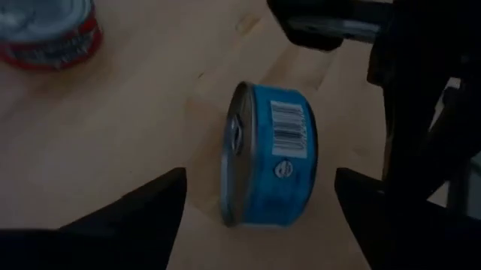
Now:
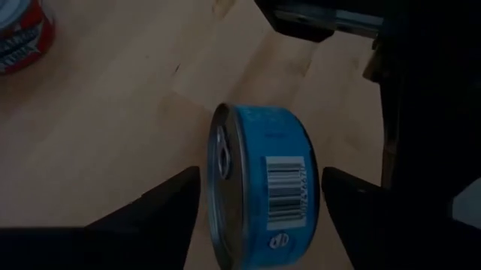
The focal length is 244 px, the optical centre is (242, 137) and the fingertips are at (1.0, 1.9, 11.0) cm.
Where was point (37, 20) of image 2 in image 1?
[90, 29]
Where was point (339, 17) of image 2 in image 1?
[345, 26]
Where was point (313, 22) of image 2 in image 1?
[322, 31]
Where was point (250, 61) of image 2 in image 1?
[268, 72]
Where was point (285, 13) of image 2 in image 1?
[298, 24]
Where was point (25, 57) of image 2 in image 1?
[77, 57]
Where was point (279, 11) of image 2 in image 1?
[293, 22]
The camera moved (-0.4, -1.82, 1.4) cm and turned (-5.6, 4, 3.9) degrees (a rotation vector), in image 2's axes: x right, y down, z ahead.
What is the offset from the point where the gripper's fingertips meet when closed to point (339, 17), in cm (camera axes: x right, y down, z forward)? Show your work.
In image 1: (345, 26)
Lens distortion: small
With the camera's turn undone = (345, 26) rotated by (5.6, -4, -3.9) degrees = (322, -7)
Parallax in y = -7 - 17 = -24 px
Pixels from centre = -7 - 137 = -144 px
Depth = (focal length * move down - pixels from centre * move ahead) / parallax = (244 * (-1.82) - (-144) * 1.4) / (-24) = (-444.08 - (-201.6)) / (-24) = -242.48 / (-24) = 10.1 cm
Right of the camera = (x - centre x) * depth / focal length = (339 - 242) * 10.1 / 244 = 4.0 cm
Down from the camera = (y - centre y) * depth / focal length = (17 - 137) * 10.1 / 244 = -5.0 cm
Offset = (right, down, depth) - fingertips = (4.0, -5.0, 10.1) - (1.0, 1.9, 11.0) = (3.0, -6.9, -0.9) cm
Would closing now pinch that exact spot? no
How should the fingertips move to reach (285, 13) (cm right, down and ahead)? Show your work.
In image 1: (298, 24)
Lens distortion: small
With the camera's turn undone = (298, 24) rotated by (5.6, -4, -3.9) degrees = (274, -8)
Parallax in y = -8 - 13 = -21 px
Pixels from centre = -8 - 137 = -145 px
Depth = (focal length * move down - pixels from centre * move ahead) / parallax = (244 * (-1.82) - (-145) * 1.4) / (-21) = (-444.08 - (-203)) / (-21) = -241.08 / (-21) = 11.5 cm
Right of the camera = (x - centre x) * depth / focal length = (285 - 242) * 11.5 / 244 = 2.0 cm
Down from the camera = (y - centre y) * depth / focal length = (13 - 137) * 11.5 / 244 = -5.8 cm
Offset = (right, down, depth) - fingertips = (2.0, -5.8, 11.5) - (1.0, 1.9, 11.0) = (1.0, -7.7, 0.5) cm
Would closing now pinch that exact spot? no
